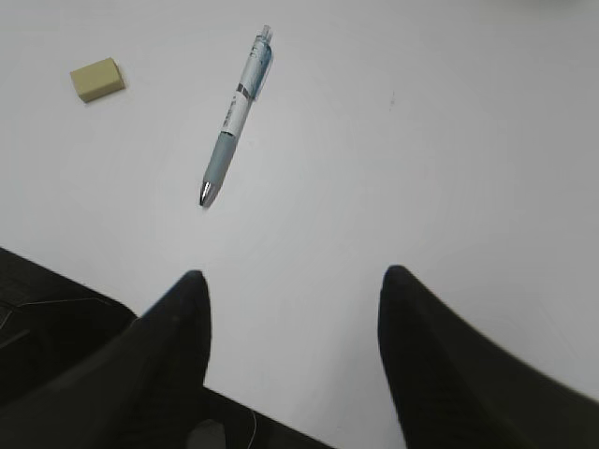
[INFO] the pen forward offset from the jaw tips along the gripper's pointing direction: 22 centimetres.
[INFO] the eraser vertical misalignment, end effector frame: 2 centimetres up.
[INFO] the pen sideways correction: 4 centimetres left.
[INFO] range to the eraser: 33 centimetres.
[INFO] sideways move to the eraser: 14 centimetres left.
